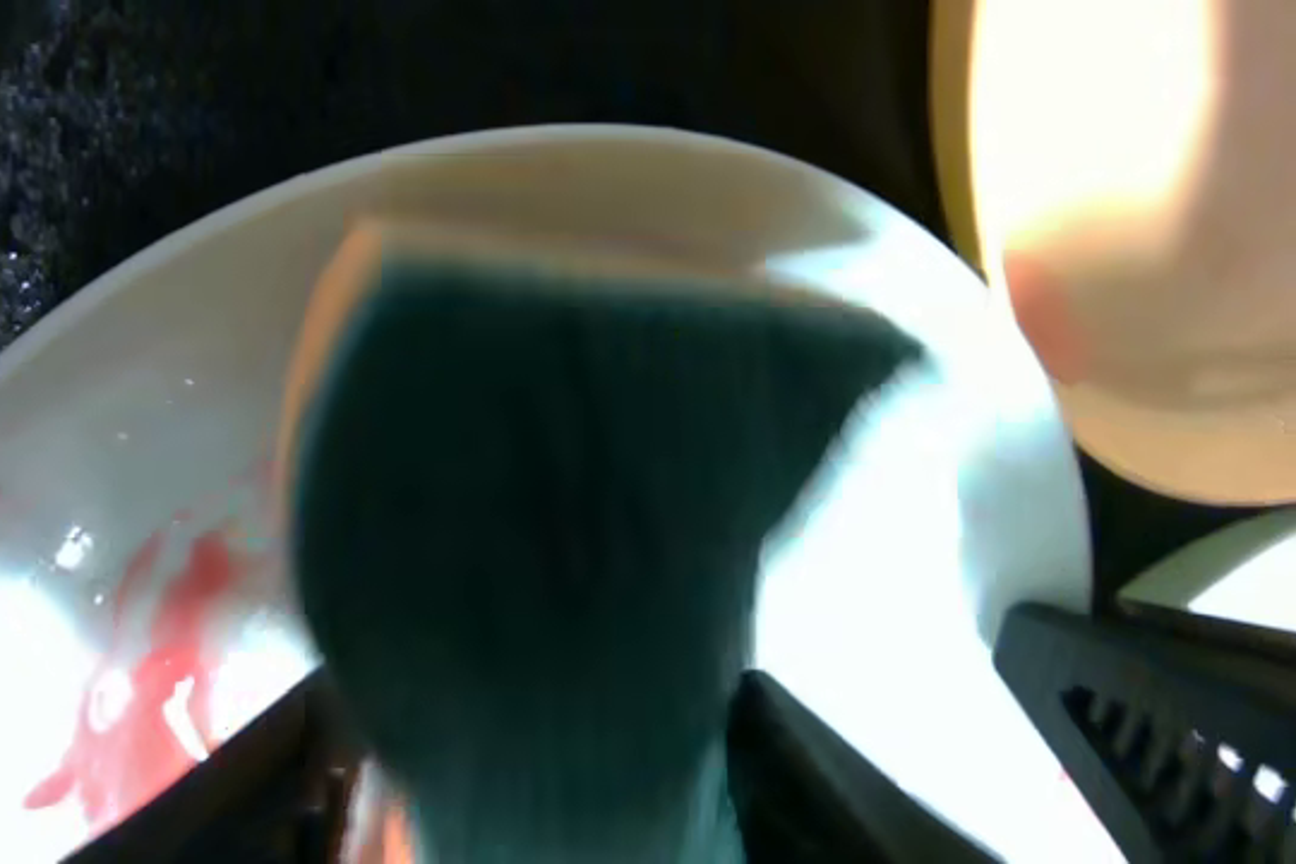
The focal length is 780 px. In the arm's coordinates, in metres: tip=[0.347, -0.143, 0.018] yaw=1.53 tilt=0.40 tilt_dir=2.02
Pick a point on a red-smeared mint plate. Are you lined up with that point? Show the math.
Red-smeared mint plate: at (32, 577)
Spot straight below the gripper: (485, 628)
Error right in the image: about -0.055 m
Error up in the image: about 0.018 m
Image right, in the arm's axes = (cos(yaw), sin(yaw)) = (cos(1.53), sin(1.53)) = (0.041, 0.999)
Image up, in the arm's axes = (-sin(yaw), cos(yaw)) = (-0.999, 0.041)
Move = error right * image right + error up * image up = -0.055 * (0.041, 0.999) + 0.018 * (-0.999, 0.041) = (-0.020, -0.054) m
Goal = tip + move = (0.347, -0.143) + (-0.020, -0.054) = (0.327, -0.197) m
Distance to move = sqrt((-0.020)^2 + (-0.054)^2) = 0.058 m
Lined up (within 0.02 m)? 0.058 >= 0.02, so no
